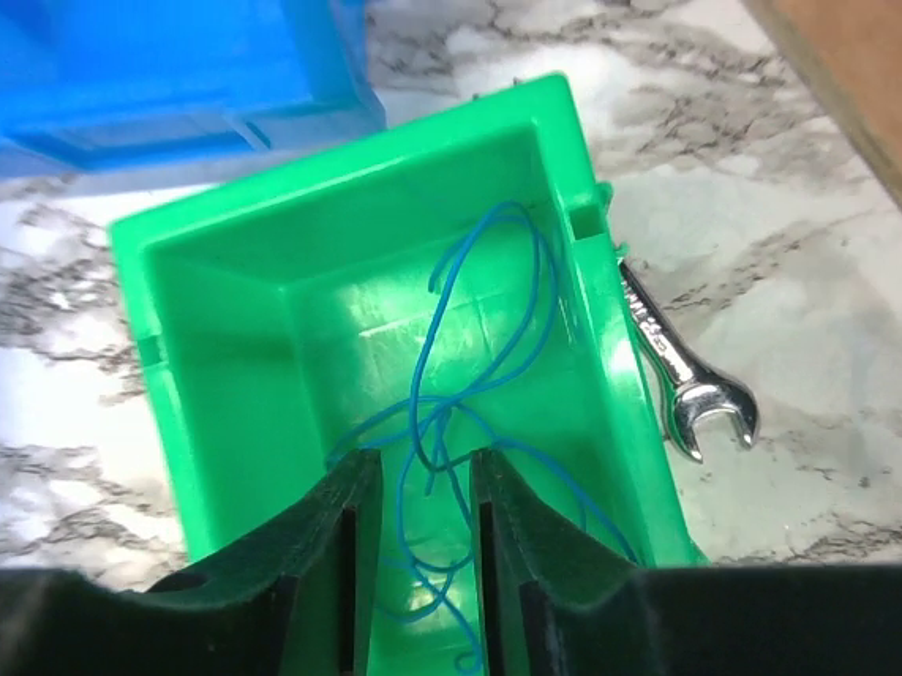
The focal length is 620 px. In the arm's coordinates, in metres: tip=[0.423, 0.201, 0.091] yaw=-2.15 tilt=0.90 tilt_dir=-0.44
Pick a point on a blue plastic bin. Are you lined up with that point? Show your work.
Blue plastic bin: pixel (56, 86)
Going straight down, the gripper lands at: (469, 441)
Error right in the picture: about -0.117 m
Error up in the picture: about 0.111 m
Picture right, in the arm's axes = (cos(yaw), sin(yaw)) = (cos(-2.15), sin(-2.15)) = (-0.547, -0.837)
Picture up, in the arm's axes = (-sin(yaw), cos(yaw)) = (0.837, -0.547)
Move = error right * picture right + error up * picture up = -0.117 * (-0.547, -0.837) + 0.111 * (0.837, -0.547) = (0.157, 0.037) m
Goal = tip + move = (0.423, 0.201) + (0.157, 0.037) = (0.580, 0.238) m
Length of the move = sqrt(0.157^2 + 0.037^2) = 0.161 m
Lined up (within 0.02 m)? 0.161 >= 0.02, so no
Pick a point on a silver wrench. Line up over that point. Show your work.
Silver wrench: pixel (697, 394)
Going straight down, the gripper lands at: (469, 441)
Error right in the picture: about 0.078 m
Error up in the picture: about 0.016 m
Picture right, in the arm's axes = (cos(yaw), sin(yaw)) = (cos(-2.15), sin(-2.15)) = (-0.547, -0.837)
Picture up, in the arm's axes = (-sin(yaw), cos(yaw)) = (0.837, -0.547)
Move = error right * picture right + error up * picture up = 0.078 * (-0.547, -0.837) + 0.016 * (0.837, -0.547) = (-0.029, -0.074) m
Goal = tip + move = (0.423, 0.201) + (-0.029, -0.074) = (0.394, 0.127) m
Length of the move = sqrt((-0.029)^2 + (-0.074)^2) = 0.079 m
Lined up before moving (within 0.02 m)? 0.079 >= 0.02, so no
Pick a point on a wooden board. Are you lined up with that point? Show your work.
Wooden board: pixel (874, 59)
Going straight down, the gripper lands at: (469, 441)
Error right in the picture: about 0.128 m
Error up in the picture: about 0.118 m
Picture right, in the arm's axes = (cos(yaw), sin(yaw)) = (cos(-2.15), sin(-2.15)) = (-0.547, -0.837)
Picture up, in the arm's axes = (-sin(yaw), cos(yaw)) = (0.837, -0.547)
Move = error right * picture right + error up * picture up = 0.128 * (-0.547, -0.837) + 0.118 * (0.837, -0.547) = (0.029, -0.172) m
Goal = tip + move = (0.423, 0.201) + (0.029, -0.172) = (0.452, 0.029) m
Length of the move = sqrt(0.029^2 + (-0.172)^2) = 0.174 m
Lined up (within 0.02 m)? 0.174 >= 0.02, so no
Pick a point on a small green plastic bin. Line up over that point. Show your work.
Small green plastic bin: pixel (280, 304)
Going straight down, the gripper lands at: (469, 441)
Error right in the picture: about -0.069 m
Error up in the picture: about 0.051 m
Picture right, in the arm's axes = (cos(yaw), sin(yaw)) = (cos(-2.15), sin(-2.15)) = (-0.547, -0.837)
Picture up, in the arm's axes = (-sin(yaw), cos(yaw)) = (0.837, -0.547)
Move = error right * picture right + error up * picture up = -0.069 * (-0.547, -0.837) + 0.051 * (0.837, -0.547) = (0.080, 0.030) m
Goal = tip + move = (0.423, 0.201) + (0.080, 0.030) = (0.503, 0.231) m
Length of the move = sqrt(0.080^2 + 0.030^2) = 0.085 m
Lined up before moving (within 0.02 m)? 0.085 >= 0.02, so no
